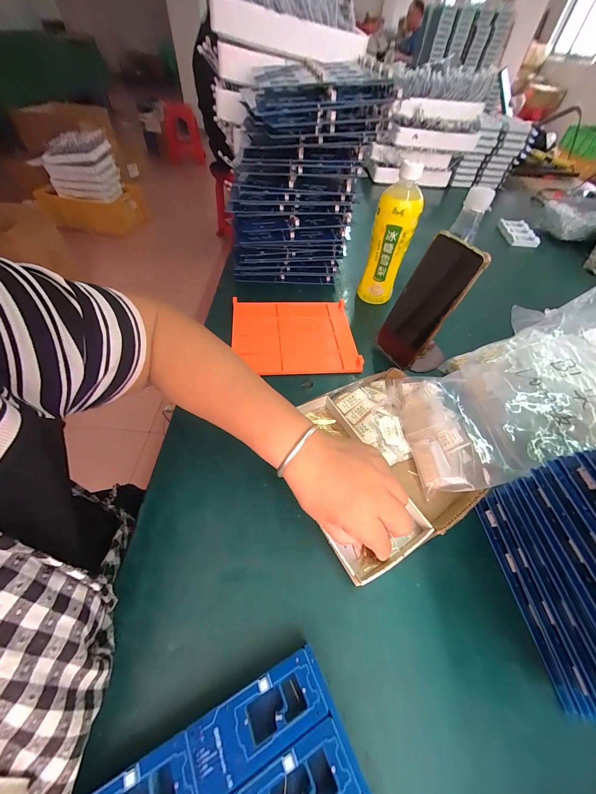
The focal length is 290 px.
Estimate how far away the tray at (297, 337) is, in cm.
47.3
